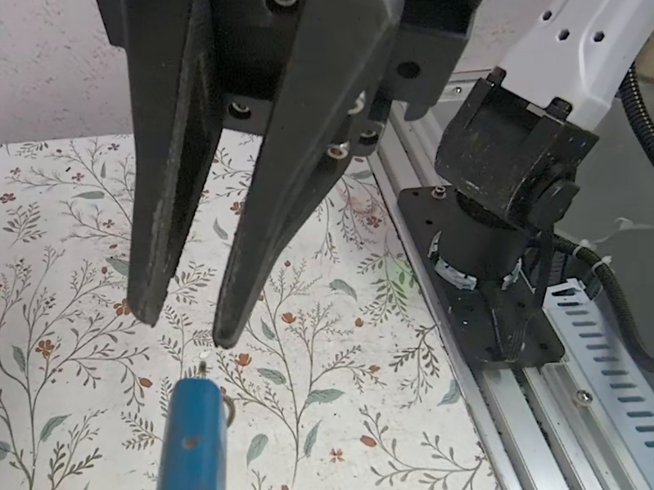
**Of the surface at (26,260) and the surface at (399,160), which sits deeper in the scene?**
The surface at (399,160)

**Give the depth of the surface at (85,33) relative to the camera. I need it in cm. No need to be exact.**
Approximately 62 cm

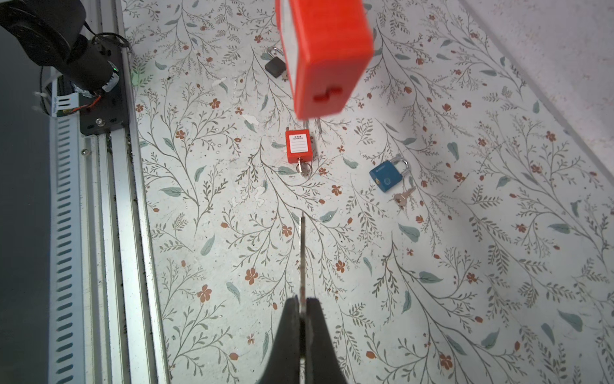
**Of the surface at (208,252) and the surface at (63,120), which sits deeper in the scene?**
The surface at (63,120)

**Give the depth of the surface at (324,337) relative to the camera. I need it in cm. No need to be exact.**
Approximately 7 cm

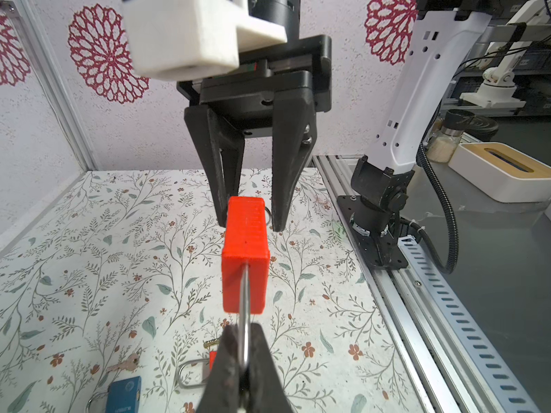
**Of the surface at (296,26) and the surface at (154,356), which sits deeper in the scene?**
The surface at (154,356)

**Give the depth of the surface at (51,221) relative to the camera. I need it in cm. No need to be exact.**
Approximately 47 cm

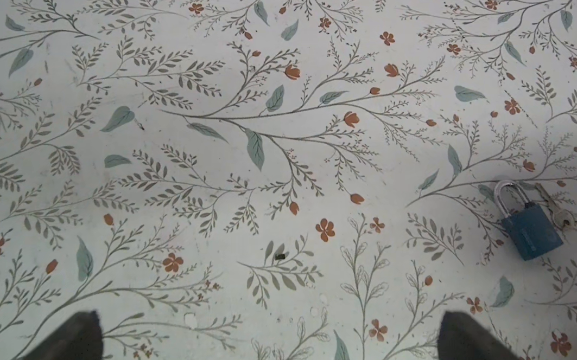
**Of the surface at (395,107) and the surface at (157,167), which sits deeper in the scene?**
The surface at (395,107)

**Give the depth of the surface at (245,60) relative to the camera. I need it in cm. No need to be exact.**
Approximately 36 cm

